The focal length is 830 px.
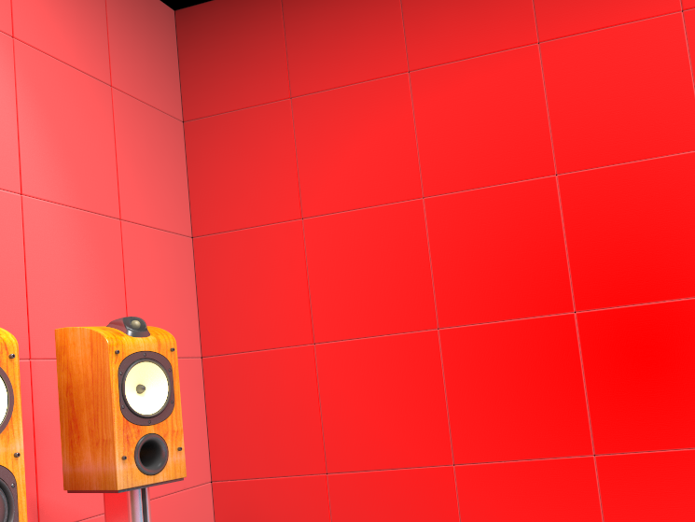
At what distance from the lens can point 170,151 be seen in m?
3.40

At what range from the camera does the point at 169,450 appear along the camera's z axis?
2057 millimetres

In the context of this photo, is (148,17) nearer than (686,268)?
No

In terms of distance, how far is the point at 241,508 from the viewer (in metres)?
3.26

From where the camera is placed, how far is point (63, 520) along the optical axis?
97.9 inches

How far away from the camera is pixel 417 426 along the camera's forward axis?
3.06 m

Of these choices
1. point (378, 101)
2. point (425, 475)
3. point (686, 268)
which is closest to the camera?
point (686, 268)

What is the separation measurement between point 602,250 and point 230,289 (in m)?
1.46

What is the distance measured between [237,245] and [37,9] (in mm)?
1142

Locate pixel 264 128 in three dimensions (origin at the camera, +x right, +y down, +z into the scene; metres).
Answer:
(-0.34, -0.54, 3.40)

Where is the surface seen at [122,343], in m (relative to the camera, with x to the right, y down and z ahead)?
(-0.54, 0.20, 2.01)

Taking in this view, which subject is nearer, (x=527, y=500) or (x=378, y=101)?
(x=527, y=500)

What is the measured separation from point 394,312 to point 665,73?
1289 millimetres

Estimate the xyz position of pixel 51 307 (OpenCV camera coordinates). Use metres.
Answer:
(-0.92, 0.14, 2.58)

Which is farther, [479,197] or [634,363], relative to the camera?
[479,197]

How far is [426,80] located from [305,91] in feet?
1.65

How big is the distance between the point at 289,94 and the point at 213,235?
0.66m

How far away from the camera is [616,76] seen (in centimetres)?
294

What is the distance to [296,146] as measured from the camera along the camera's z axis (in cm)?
335

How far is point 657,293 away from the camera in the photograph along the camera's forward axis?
2818 millimetres

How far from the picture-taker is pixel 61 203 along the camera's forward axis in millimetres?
2701

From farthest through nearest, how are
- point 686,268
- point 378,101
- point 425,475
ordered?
point 378,101 > point 425,475 > point 686,268

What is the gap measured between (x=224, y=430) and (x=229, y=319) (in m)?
0.44
